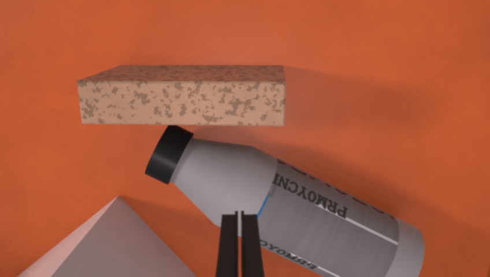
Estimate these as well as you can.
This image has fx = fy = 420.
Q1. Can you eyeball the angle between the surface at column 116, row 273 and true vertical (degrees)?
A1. 0

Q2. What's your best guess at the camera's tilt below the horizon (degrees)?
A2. 73

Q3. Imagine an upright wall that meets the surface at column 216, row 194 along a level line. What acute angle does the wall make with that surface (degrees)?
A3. 71

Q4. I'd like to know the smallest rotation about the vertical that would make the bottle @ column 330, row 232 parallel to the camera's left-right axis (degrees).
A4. 27

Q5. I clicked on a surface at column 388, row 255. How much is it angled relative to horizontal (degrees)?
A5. 28

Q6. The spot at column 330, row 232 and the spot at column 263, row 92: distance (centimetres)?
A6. 7.9

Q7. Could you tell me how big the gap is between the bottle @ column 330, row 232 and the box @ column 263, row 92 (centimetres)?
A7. 0.8

